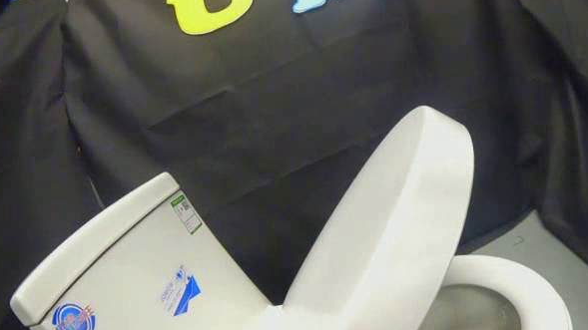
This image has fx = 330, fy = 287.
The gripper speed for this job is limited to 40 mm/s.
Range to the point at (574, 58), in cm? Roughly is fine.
About 68 cm

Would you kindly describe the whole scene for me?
A white toilet with several stickers on it stands in front of a dark, wrinkled fabric backdrop. Parts of a yellow shape and a blue shape can be seen along the top edge, and a patch of grey surface shows at the right.

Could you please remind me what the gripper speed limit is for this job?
The gripper speed limit is 40 mm/s.

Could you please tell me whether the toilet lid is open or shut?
The toilet lid is open.

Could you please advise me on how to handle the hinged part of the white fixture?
Lower it slowly and gently.

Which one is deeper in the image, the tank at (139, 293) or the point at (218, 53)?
The point at (218, 53)

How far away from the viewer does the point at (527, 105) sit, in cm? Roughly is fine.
About 93 cm

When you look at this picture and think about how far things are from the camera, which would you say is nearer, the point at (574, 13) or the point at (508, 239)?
The point at (574, 13)

